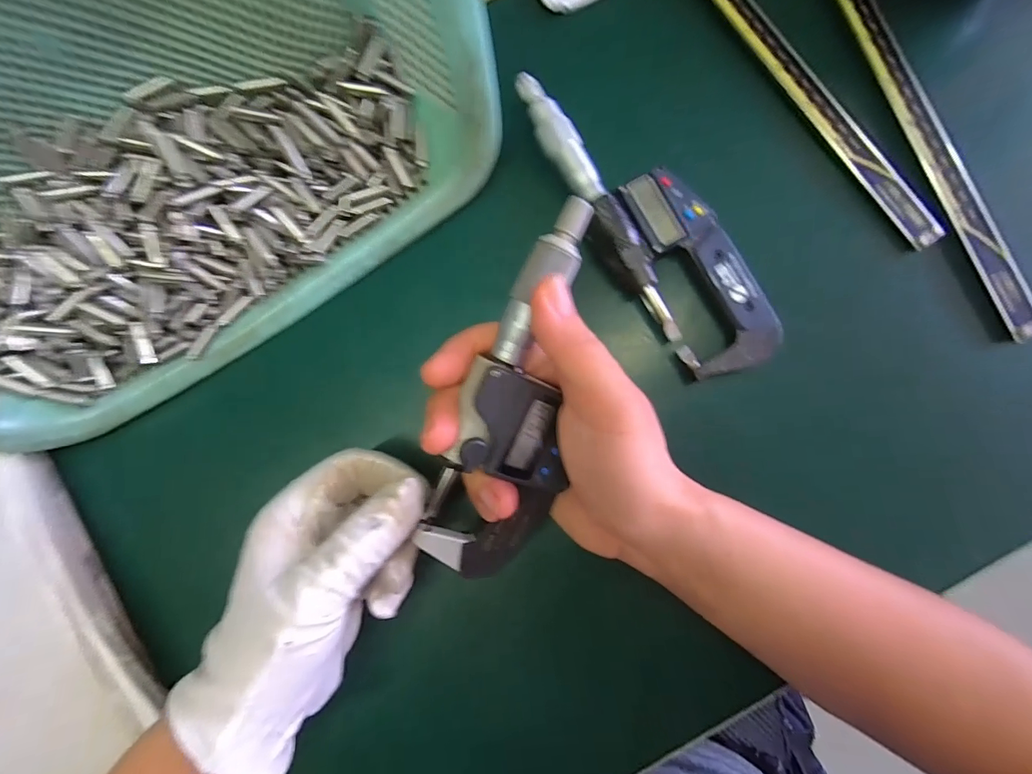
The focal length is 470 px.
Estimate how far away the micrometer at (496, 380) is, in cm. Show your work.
Edge pixels: (585, 198), (466, 577)
Physical span ≈ 16.1 cm
Apparent span = sqrt((585 - 466)^2 + (577 - 198)^2) = 397 px
Distance = focal length * physical span / apparent span = 470 * 16.1 / 397 = 19.1 cm
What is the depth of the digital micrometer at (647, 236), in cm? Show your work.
Edge pixels: (523, 72), (760, 364)
Physical span ≈ 19.8 cm
Apparent span = sqrt((760 - 523)^2 + (364 - 72)^2) = 376 px
Distance = focal length * physical span / apparent span = 470 * 19.8 / 376 = 24.8 cm
